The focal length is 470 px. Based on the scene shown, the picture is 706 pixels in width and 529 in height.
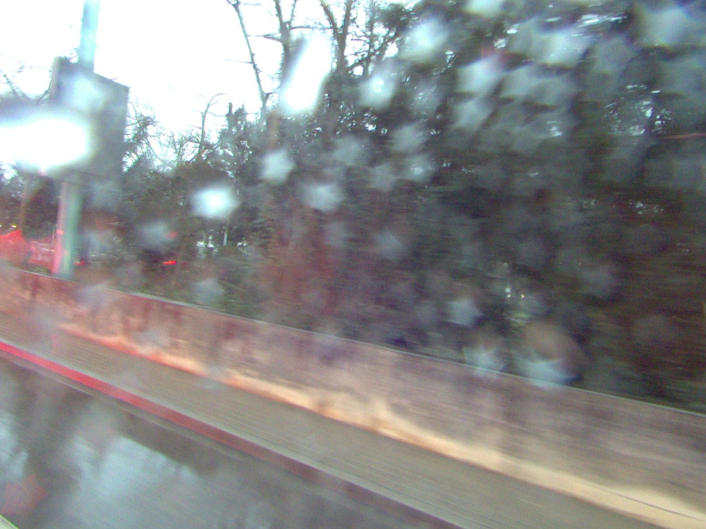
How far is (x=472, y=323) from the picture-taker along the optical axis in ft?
20.2

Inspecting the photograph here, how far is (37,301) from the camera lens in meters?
7.37

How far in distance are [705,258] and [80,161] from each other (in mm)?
8803

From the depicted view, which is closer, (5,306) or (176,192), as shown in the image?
(5,306)

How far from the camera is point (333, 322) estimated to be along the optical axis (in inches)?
264

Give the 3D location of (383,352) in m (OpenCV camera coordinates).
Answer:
(0.40, 1.14, 6.20)

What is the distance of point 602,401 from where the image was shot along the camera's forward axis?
16.6ft

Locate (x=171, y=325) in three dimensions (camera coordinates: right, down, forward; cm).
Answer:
(-231, 75, 580)

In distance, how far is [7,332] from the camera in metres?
6.64

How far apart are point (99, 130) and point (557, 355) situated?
8064 millimetres

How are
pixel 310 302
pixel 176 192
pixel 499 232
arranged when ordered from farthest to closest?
pixel 176 192 > pixel 310 302 > pixel 499 232

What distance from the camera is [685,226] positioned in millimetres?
4810

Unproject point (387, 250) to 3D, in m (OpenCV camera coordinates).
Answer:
(0.46, -0.18, 6.34)

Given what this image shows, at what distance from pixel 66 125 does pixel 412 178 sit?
5.76 meters

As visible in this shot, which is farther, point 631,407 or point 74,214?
point 74,214

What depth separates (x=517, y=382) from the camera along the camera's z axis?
19.1ft

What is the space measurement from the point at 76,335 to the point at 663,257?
7.63 metres

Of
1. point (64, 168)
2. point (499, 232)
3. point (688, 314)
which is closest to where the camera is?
point (688, 314)

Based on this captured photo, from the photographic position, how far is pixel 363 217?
6.97 metres

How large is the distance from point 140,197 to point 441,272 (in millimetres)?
12439

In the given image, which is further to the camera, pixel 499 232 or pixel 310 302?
pixel 310 302

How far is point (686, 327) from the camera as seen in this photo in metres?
4.74

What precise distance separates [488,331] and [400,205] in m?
2.12
